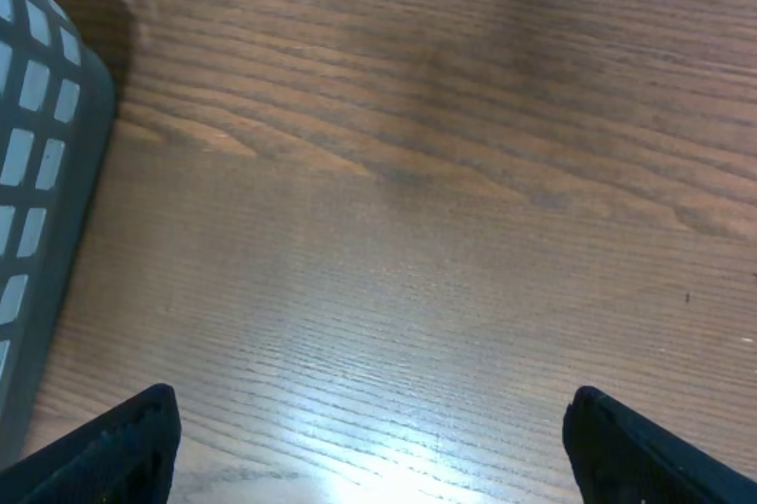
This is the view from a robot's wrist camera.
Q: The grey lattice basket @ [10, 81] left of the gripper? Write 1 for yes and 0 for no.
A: 1
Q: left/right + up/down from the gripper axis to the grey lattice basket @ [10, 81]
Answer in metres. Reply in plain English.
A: The in-plane displacement from the gripper axis to the grey lattice basket @ [10, 81] amounts to 0.155 metres to the left and 0.050 metres up.
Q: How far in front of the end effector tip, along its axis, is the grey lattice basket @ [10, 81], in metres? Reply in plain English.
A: For the fingertips to be even with the grey lattice basket @ [10, 81], the arm must advance 0.139 metres.
